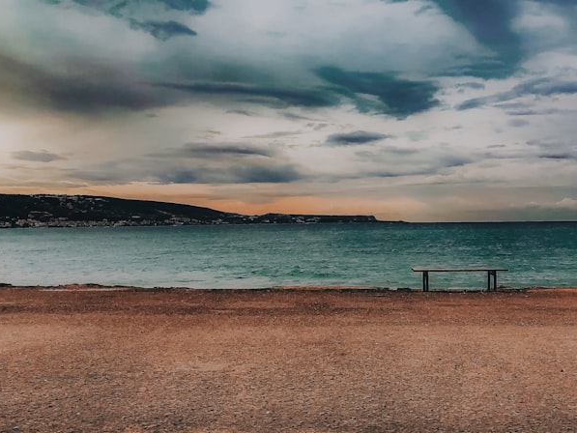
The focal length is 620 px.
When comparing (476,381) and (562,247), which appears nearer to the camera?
(476,381)

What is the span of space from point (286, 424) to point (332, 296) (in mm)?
12213

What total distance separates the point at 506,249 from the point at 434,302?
51.6 m

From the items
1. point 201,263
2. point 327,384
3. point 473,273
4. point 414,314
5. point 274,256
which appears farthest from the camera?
point 274,256

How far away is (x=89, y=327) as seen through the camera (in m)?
12.4

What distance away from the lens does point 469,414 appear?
6.60 m

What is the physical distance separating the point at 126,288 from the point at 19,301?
4930 millimetres

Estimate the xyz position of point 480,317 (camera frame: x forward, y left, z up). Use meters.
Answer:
(13.60, -4.23, -2.22)

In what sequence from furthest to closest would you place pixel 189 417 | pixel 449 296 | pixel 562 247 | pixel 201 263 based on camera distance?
pixel 562 247
pixel 201 263
pixel 449 296
pixel 189 417

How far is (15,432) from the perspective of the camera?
19.9 ft

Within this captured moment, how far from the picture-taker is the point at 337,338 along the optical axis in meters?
10.9

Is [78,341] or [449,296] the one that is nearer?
[78,341]

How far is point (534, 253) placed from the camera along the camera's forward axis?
57.1 m

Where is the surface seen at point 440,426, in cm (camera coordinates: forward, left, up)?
(619, -152, -211)

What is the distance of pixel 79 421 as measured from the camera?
21.0 ft

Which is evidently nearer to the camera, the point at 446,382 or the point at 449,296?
the point at 446,382

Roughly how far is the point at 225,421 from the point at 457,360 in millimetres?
4205

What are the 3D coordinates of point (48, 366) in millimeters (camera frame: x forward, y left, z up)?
(8835, 3429, -2152)

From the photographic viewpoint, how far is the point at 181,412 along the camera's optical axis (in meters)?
6.68

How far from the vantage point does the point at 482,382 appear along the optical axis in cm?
788

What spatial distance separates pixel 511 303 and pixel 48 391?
41.0ft

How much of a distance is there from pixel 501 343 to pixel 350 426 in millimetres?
5146

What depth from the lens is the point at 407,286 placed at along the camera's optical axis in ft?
88.6
